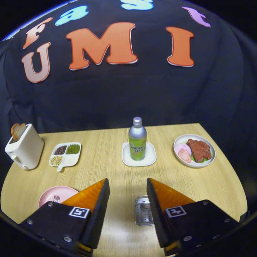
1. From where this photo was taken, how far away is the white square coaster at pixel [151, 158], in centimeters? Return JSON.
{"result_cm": 46.3}
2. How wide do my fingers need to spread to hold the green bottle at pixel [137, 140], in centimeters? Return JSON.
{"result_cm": 6.0}
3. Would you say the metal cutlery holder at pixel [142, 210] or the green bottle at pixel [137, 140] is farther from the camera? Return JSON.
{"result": "green bottle"}
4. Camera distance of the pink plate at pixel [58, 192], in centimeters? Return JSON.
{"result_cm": 31.9}
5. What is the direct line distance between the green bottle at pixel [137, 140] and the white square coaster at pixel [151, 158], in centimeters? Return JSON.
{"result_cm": 14.3}
